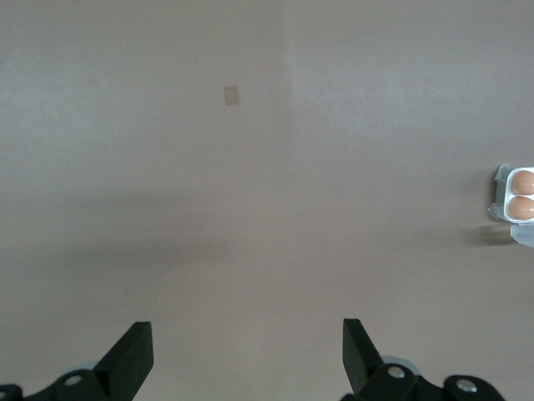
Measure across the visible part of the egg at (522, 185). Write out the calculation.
True size ≈ 4.1 cm
Endpoints: (522, 170), (522, 194)
Apparent size = 194 - 170 = 24 px
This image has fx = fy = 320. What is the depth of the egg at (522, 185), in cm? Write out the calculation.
Depth = focal length × true size / apparent size = 320 × 4.1 / 24 = 54.7 cm
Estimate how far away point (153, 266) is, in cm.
58.9
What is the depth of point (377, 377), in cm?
10.2
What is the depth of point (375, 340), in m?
0.640
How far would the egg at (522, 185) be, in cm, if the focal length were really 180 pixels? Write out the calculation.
Depth = focal length × true size / apparent size = 180 × 4.1 / 24 = 30.7 cm
